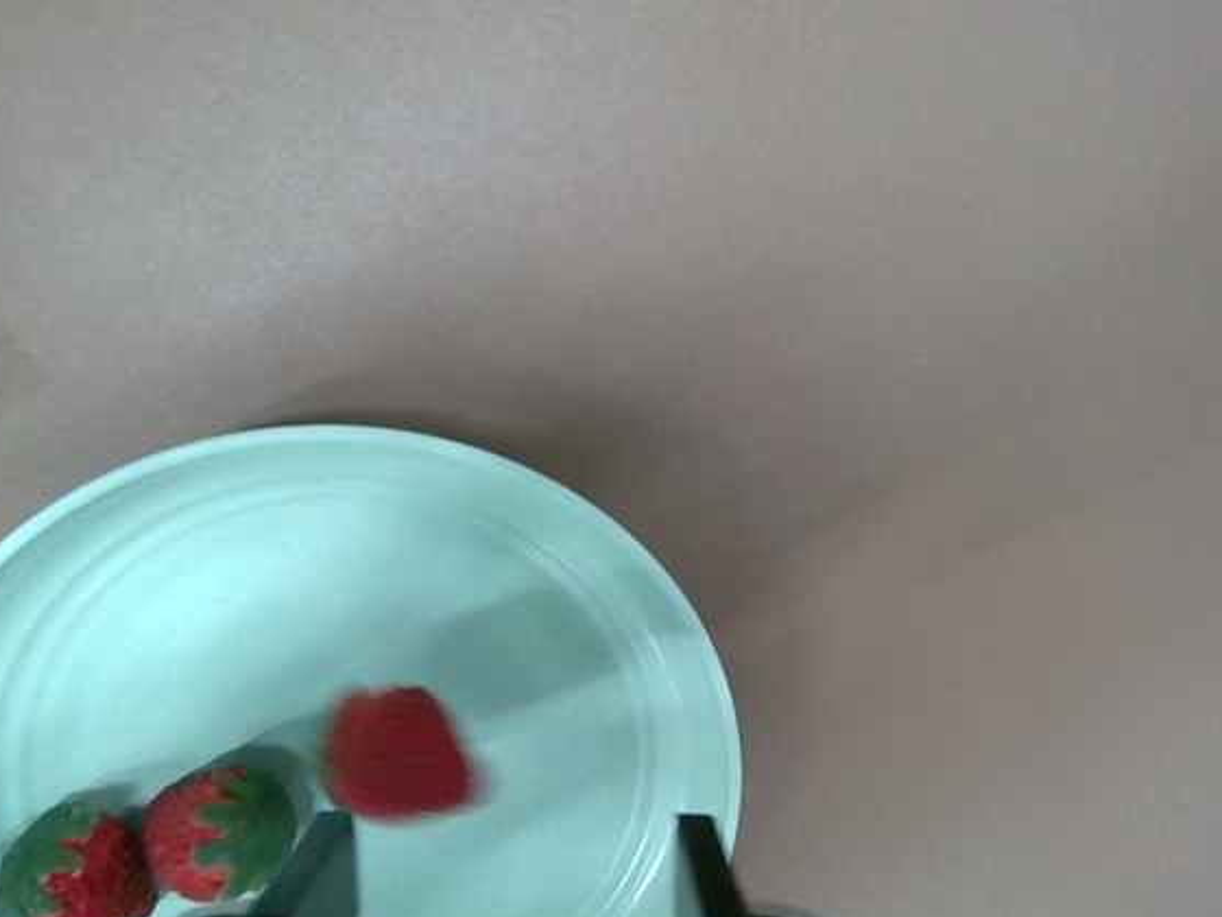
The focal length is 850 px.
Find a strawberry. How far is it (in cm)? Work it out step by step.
Position in the image: (398, 756)
Edges: (324, 767), (461, 741)
Size in pixels = sqrt((461 - 324)^2 + (767 - 741)^2) = 139 px
Actual size ≈ 3.3 cm
Depth = focal length * actual size / size in pixels = 850 * 3.3 / 139 = 20.2 cm
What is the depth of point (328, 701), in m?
0.21
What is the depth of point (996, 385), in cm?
22.7
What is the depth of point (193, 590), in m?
0.20
